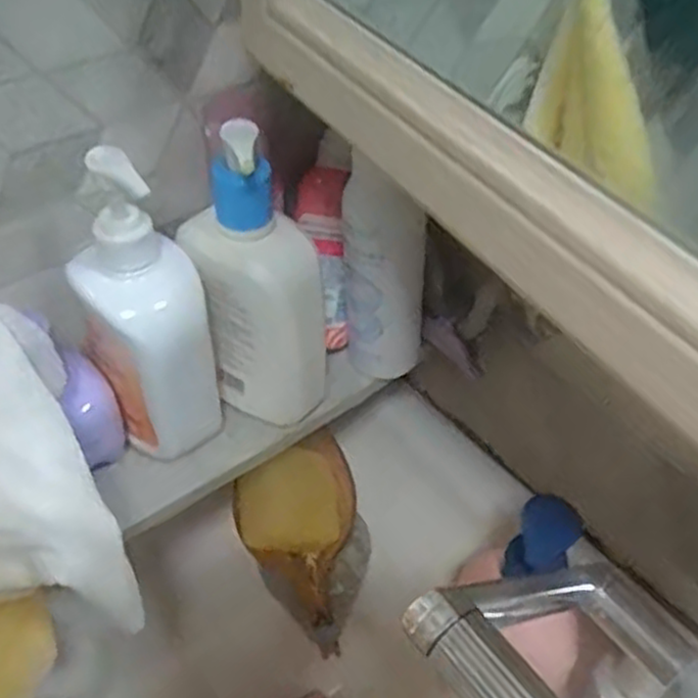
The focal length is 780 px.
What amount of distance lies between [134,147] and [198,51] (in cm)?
6.4

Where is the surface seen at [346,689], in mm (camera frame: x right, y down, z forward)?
(-1, 265, 615)

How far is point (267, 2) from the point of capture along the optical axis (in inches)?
13.23

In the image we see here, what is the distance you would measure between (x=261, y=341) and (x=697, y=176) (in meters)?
0.47

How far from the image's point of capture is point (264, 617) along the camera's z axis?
594 mm

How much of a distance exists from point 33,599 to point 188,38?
29.3 cm

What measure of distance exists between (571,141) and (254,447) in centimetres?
29.8

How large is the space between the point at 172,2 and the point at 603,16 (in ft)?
0.88

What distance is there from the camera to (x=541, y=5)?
498 mm

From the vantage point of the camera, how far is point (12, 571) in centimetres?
35.2

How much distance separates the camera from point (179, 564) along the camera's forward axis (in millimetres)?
581

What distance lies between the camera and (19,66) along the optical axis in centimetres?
37.5

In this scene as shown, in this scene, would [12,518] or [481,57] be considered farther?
[481,57]

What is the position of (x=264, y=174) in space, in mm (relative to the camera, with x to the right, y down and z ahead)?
(-43, -90, 400)

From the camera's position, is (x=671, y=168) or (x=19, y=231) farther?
(x=671, y=168)

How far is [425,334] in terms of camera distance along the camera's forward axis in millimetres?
523

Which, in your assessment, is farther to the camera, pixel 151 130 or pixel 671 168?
pixel 671 168

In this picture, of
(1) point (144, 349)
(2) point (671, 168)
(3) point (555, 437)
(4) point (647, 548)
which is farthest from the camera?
(2) point (671, 168)

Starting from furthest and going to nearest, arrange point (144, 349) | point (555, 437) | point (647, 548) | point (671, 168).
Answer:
point (671, 168) → point (555, 437) → point (647, 548) → point (144, 349)

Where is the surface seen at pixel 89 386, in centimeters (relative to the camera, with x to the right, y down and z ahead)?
(-14.3, 2.1, 43.7)

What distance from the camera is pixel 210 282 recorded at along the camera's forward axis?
42.8 centimetres

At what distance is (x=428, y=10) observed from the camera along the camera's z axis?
0.47 meters

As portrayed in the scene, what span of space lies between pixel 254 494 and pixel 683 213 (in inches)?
18.86
